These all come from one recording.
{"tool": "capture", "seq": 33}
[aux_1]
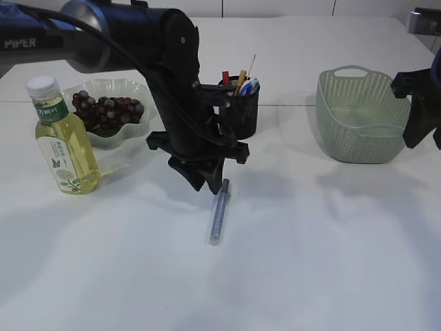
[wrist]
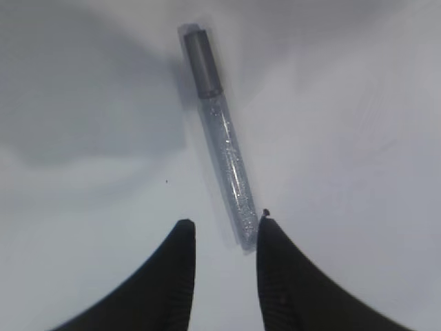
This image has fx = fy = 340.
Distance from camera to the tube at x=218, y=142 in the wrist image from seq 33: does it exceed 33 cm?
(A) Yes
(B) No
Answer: (B)
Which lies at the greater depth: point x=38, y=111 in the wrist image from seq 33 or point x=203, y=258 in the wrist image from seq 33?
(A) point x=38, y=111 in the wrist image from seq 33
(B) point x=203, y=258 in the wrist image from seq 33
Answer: (B)
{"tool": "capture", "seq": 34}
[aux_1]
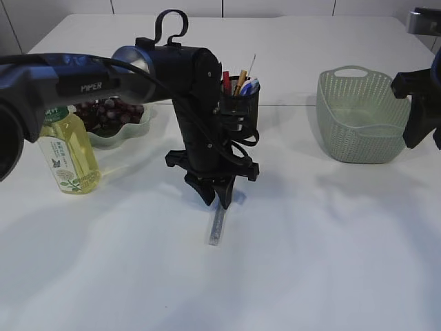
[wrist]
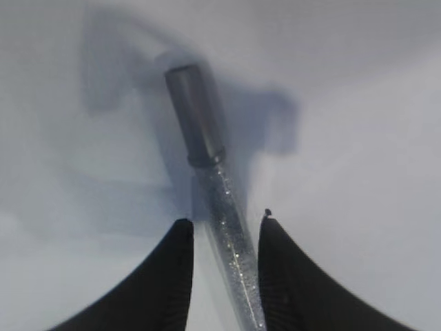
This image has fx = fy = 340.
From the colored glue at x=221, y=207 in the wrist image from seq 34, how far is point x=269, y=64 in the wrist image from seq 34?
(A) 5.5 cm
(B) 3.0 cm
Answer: (A)
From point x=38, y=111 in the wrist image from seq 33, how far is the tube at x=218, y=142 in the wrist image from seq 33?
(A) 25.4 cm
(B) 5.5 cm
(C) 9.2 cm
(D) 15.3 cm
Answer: (C)
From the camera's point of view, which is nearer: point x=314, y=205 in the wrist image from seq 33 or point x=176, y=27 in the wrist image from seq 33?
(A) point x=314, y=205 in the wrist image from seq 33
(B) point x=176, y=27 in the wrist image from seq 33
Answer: (B)
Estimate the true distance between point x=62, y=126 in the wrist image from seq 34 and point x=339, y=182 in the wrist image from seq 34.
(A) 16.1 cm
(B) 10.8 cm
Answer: (B)
